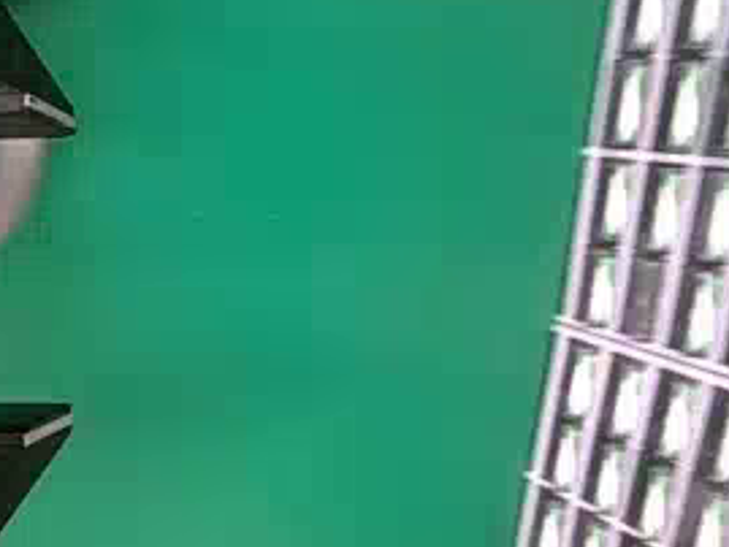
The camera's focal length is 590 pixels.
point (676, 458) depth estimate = 20.1 in
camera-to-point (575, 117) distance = 20.7 in
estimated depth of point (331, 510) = 19.6 in
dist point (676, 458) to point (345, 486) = 11.0 in
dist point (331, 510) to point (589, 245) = 13.0 in
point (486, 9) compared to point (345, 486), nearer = Point (486, 9)
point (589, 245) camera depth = 21.6 in
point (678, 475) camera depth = 20.0 in
